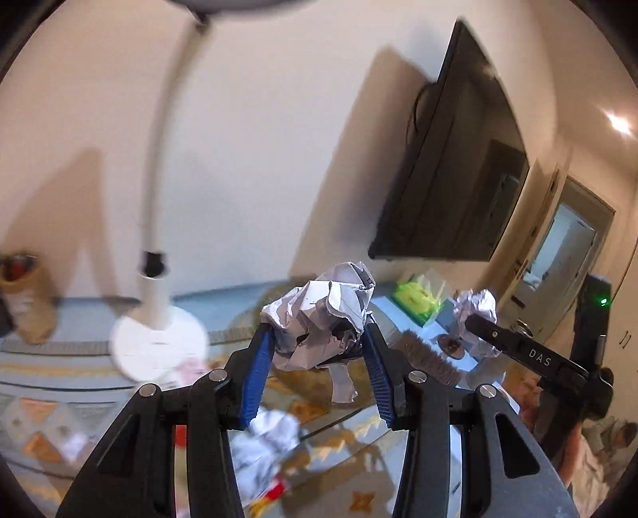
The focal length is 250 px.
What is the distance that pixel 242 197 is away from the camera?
0.37 meters

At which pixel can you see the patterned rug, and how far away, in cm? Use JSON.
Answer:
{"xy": [330, 430], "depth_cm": 29.9}

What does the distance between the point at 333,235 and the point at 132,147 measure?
421 mm

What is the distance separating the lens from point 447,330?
1.959 ft

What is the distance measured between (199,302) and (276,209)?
223 millimetres

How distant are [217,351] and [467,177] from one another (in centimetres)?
65.6

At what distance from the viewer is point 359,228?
55.7 centimetres

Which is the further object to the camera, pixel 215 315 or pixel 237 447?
pixel 215 315

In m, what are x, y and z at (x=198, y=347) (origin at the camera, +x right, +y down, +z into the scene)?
(-0.178, 0.123, 0.327)

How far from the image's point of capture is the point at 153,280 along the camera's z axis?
11.02 inches

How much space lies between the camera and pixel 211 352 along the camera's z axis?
1.144 feet

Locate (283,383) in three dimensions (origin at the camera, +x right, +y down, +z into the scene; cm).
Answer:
(-5.1, 18.2, 34.9)

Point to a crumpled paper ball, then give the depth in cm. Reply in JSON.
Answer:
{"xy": [319, 319], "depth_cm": 10.8}

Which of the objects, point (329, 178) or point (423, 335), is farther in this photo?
point (423, 335)

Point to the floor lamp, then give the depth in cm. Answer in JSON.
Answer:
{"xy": [159, 254], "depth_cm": 27.5}

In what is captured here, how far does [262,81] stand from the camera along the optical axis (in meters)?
0.27

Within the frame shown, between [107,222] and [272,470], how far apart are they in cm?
41.0

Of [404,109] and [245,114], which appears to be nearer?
[245,114]

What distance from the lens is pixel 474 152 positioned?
0.45 m

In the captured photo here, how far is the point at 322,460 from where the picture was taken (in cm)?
25.2
